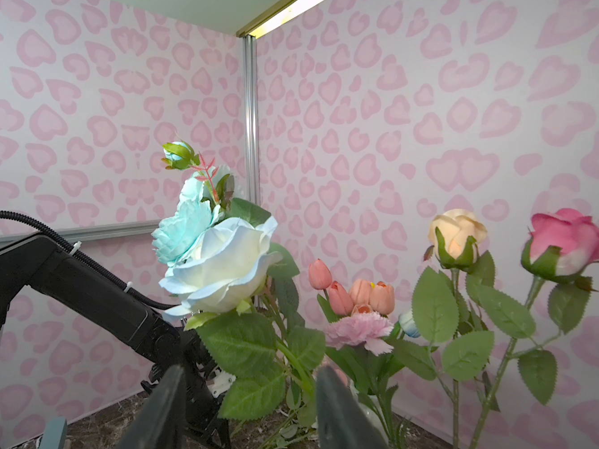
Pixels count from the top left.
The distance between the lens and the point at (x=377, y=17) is 72 centimeters.
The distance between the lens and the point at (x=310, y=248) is 91 centimeters.
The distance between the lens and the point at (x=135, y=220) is 75 centimeters.
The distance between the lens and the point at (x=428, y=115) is 67 centimeters.
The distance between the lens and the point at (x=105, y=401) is 73 centimeters.
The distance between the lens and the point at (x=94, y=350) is 70 centimeters.
